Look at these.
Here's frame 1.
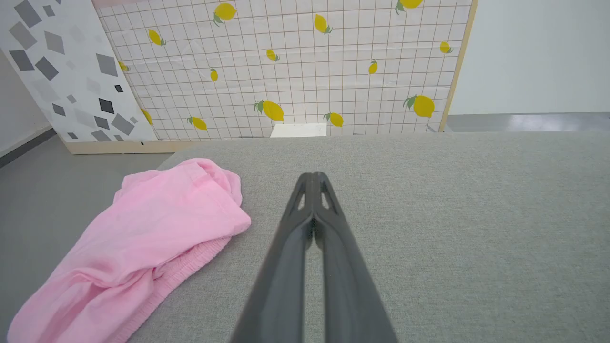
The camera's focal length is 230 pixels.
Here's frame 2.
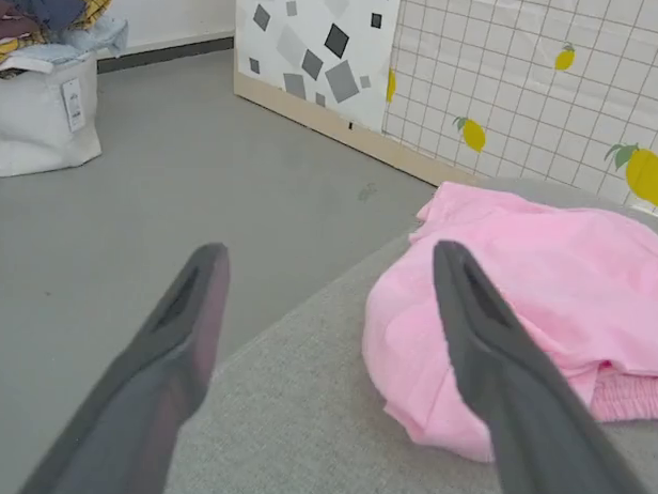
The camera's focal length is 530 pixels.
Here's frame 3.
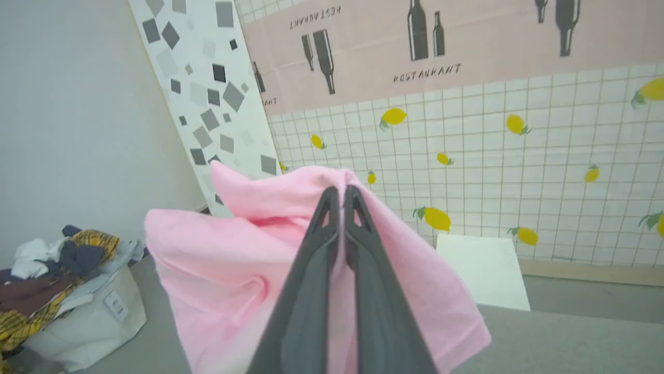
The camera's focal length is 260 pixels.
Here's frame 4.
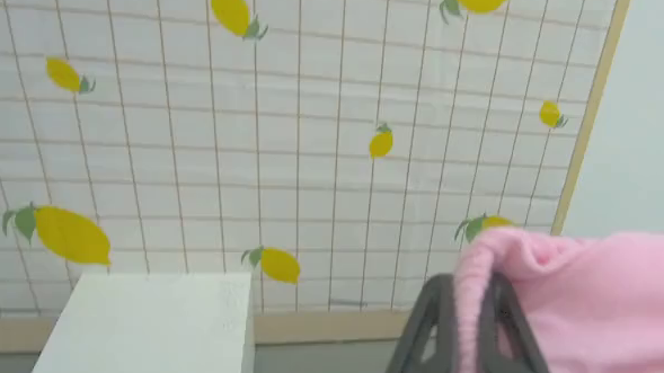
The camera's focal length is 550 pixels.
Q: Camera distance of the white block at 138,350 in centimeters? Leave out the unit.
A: 70.3
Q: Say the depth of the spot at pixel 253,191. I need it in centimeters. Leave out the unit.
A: 78.2
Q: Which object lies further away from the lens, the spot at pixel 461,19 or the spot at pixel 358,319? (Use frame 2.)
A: spot at pixel 461,19
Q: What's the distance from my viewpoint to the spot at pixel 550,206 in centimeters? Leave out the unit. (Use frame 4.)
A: 81.9
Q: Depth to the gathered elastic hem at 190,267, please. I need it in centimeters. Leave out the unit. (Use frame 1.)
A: 22.7
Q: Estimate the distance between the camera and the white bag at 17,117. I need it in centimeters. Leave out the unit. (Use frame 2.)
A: 106.2
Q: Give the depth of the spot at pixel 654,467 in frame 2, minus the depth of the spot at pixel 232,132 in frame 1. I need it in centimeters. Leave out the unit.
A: -77.4
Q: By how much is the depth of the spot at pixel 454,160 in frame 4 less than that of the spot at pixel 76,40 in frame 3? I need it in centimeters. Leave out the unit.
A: 37.1
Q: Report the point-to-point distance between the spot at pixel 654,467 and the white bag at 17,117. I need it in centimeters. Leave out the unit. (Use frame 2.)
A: 120.3
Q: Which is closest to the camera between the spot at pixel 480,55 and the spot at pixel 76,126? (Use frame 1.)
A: spot at pixel 480,55
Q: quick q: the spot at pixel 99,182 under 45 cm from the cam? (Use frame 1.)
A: No.
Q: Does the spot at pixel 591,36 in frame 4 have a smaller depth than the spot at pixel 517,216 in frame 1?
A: No.
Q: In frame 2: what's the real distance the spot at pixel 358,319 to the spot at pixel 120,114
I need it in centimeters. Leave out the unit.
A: 136.2
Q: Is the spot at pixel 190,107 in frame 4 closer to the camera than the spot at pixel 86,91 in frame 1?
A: Yes.
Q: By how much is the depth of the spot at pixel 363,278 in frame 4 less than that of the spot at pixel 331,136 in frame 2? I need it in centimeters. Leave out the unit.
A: 56.1
